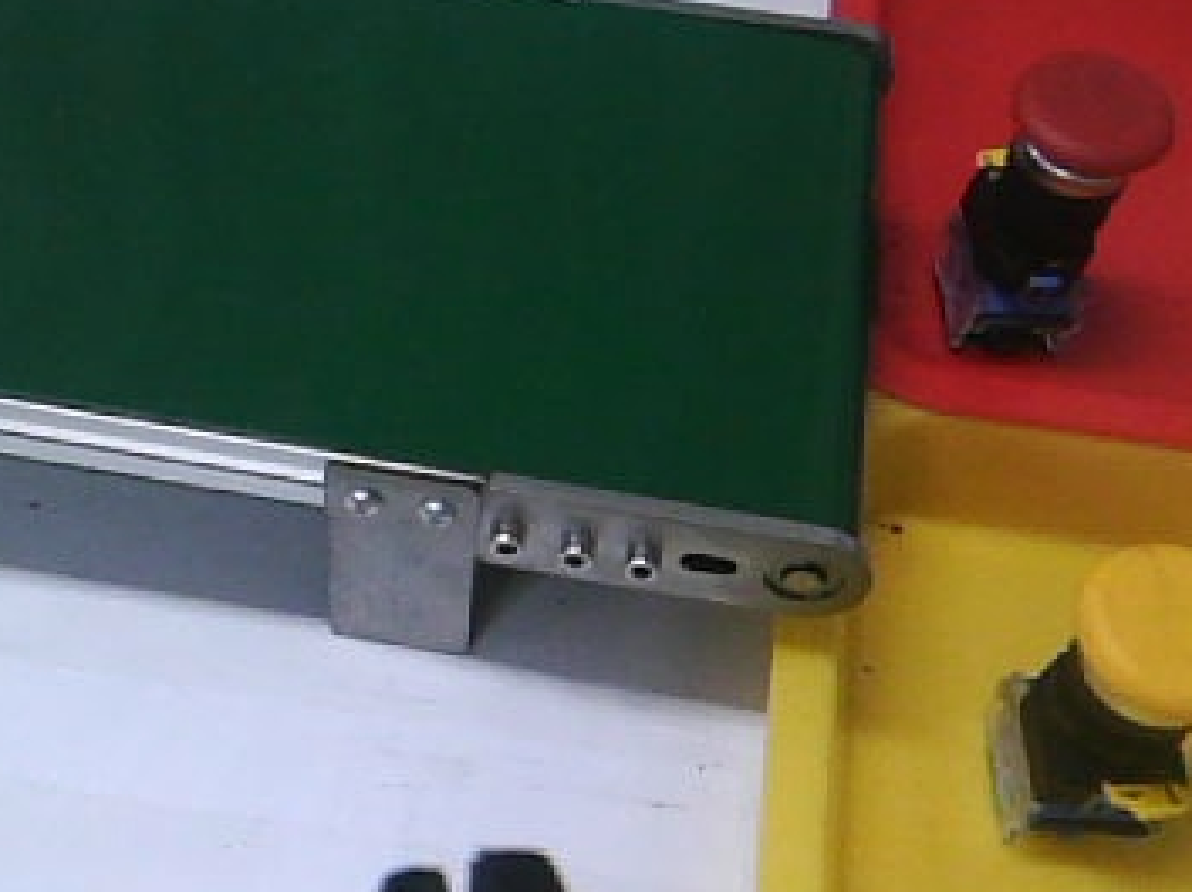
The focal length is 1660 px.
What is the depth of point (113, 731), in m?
0.39
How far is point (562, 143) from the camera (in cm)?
39.4
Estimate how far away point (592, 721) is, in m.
0.39
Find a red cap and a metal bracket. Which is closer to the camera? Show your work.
Red cap: at (1095, 119), depth ≈ 39.2 cm
Metal bracket: at (400, 525), depth ≈ 35.5 cm
Comparison: 35.5 < 39.2
Answer: metal bracket
